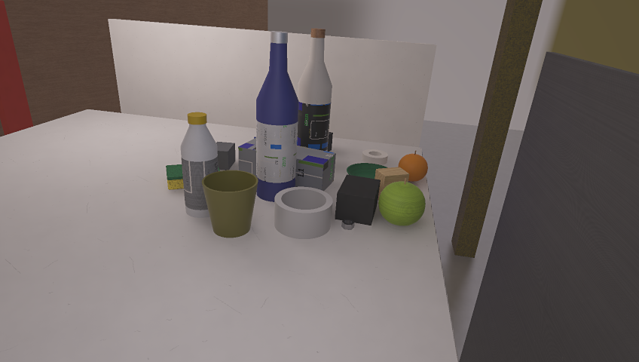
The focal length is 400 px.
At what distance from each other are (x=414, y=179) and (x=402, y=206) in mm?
224

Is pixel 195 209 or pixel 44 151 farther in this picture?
pixel 44 151

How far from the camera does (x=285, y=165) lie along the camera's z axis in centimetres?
72.7

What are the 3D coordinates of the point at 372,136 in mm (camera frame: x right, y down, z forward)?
(175, -148, 1302)

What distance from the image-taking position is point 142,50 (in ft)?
4.358

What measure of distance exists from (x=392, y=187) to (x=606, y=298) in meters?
0.365

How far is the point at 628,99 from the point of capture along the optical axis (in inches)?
24.42

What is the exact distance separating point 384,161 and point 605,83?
45.6cm

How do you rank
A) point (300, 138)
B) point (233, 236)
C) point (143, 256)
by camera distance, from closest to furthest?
1. point (143, 256)
2. point (233, 236)
3. point (300, 138)

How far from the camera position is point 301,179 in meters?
0.801

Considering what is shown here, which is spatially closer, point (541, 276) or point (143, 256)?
point (143, 256)

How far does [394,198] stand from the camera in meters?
0.661

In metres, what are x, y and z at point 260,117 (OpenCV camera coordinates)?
(-0.104, -0.112, 0.697)

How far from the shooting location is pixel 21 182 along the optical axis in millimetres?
761

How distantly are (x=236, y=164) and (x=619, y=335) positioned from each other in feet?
2.477

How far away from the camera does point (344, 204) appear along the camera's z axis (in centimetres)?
68.8

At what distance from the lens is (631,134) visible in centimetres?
60.1

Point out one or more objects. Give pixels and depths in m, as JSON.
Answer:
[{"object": "bottle", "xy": [276, 124], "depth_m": 0.690}]
